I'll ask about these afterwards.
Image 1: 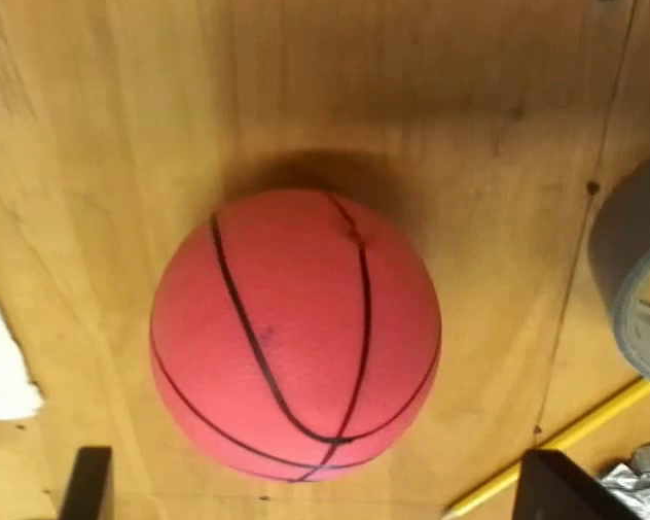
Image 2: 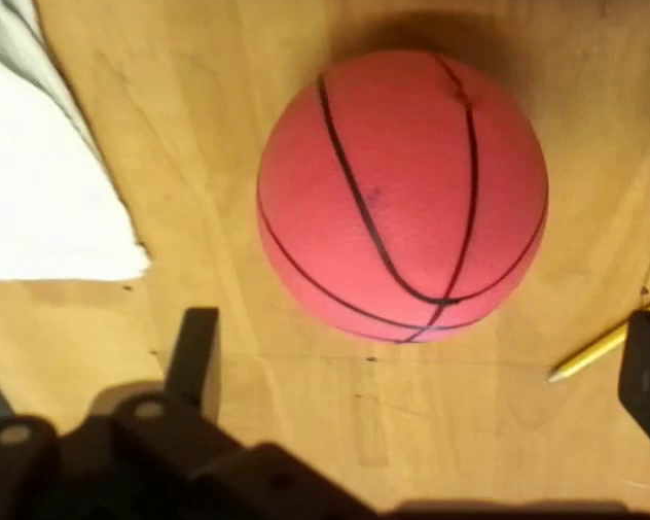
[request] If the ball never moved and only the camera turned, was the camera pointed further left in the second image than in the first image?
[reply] yes
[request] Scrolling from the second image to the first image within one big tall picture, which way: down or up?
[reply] up
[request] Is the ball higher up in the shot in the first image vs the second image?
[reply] no
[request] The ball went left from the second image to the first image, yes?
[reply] yes
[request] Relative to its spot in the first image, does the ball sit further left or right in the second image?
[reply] right
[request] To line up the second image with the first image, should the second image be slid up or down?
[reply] down
